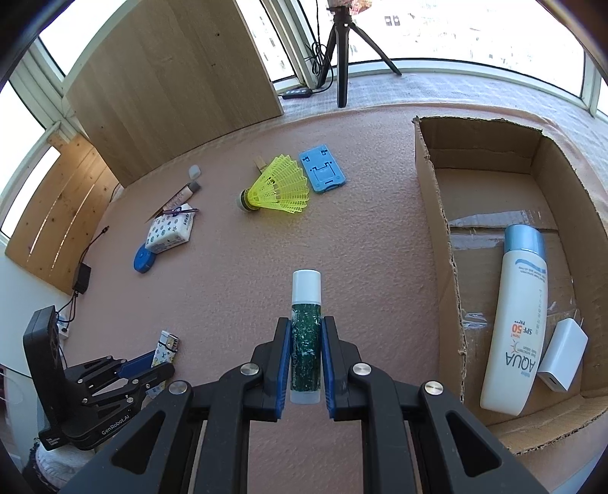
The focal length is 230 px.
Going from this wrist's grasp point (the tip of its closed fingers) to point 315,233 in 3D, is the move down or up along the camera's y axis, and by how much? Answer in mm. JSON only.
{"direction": "up", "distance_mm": 65}

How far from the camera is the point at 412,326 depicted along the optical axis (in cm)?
15.6

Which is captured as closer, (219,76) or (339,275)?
(339,275)

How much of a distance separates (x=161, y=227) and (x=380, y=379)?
12.45 inches

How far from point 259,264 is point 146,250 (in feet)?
0.662

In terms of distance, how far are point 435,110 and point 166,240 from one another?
424 mm

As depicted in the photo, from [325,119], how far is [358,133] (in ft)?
0.240

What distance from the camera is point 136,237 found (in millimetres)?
352

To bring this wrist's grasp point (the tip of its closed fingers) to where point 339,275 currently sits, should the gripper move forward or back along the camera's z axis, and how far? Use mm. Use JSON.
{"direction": "forward", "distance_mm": 65}

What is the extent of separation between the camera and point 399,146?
0.785 ft

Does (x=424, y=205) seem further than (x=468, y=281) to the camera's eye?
Yes

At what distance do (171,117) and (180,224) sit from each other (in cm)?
30.3

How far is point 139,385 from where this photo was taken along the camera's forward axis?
0.495 feet

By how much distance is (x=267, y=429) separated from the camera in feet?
0.499

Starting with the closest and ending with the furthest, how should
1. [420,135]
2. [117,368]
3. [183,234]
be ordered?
1. [420,135]
2. [117,368]
3. [183,234]

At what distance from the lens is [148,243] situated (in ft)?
0.900

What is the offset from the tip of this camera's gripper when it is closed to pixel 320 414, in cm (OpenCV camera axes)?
(1.0, 7.6, 1.9)

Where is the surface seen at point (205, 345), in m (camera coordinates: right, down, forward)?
(-0.098, 0.081, 0.206)

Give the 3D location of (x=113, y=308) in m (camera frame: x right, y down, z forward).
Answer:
(-0.321, 0.076, 0.291)

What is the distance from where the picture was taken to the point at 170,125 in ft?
1.250

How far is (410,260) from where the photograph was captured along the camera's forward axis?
17.9 centimetres

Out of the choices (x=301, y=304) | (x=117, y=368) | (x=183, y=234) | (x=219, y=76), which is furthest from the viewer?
(x=219, y=76)

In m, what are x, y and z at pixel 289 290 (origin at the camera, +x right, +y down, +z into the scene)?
(-0.013, 0.023, 0.203)

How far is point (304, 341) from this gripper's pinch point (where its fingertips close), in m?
0.024

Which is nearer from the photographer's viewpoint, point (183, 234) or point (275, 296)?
point (275, 296)

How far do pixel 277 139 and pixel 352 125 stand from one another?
4.53 inches

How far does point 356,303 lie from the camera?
179 mm
